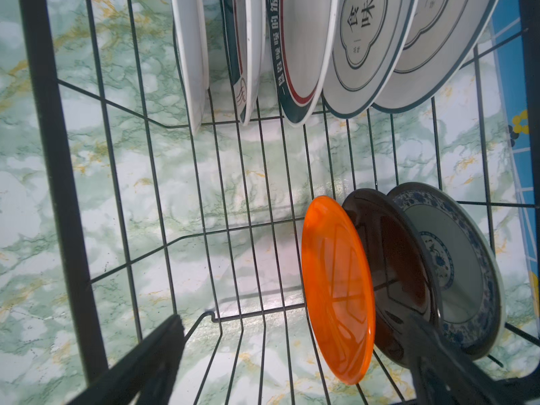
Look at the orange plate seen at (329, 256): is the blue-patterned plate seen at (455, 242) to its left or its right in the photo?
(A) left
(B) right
(B)
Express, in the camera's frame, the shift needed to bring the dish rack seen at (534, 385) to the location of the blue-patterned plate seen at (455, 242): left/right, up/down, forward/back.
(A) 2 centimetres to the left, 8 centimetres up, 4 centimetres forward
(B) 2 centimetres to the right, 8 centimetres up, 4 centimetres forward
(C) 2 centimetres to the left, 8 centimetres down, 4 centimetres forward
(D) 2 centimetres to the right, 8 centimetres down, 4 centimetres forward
(A)
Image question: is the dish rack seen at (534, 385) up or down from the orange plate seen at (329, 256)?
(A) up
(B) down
(B)
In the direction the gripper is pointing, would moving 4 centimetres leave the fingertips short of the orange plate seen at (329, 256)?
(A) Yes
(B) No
(A)
